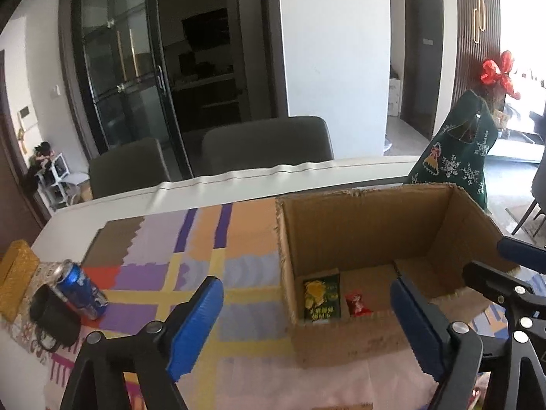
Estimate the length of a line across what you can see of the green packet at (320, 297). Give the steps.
Physical span ≈ 4.8 cm
Edges: (303, 298), (340, 296)
Apparent span = √((340 - 303)² + (298 - 296)²) = 37 px
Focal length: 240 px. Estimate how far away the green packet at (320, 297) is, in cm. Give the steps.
Distance from the camera = focal length × physical span / apparent span = 240 × 4.8 / 37 = 31.1 cm
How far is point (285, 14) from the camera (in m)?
0.868
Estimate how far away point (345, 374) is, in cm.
23.3
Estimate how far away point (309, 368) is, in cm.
24.2
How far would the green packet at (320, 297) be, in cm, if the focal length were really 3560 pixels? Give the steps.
Distance from the camera = focal length × physical span / apparent span = 3560 × 4.8 / 37 = 461.8 cm
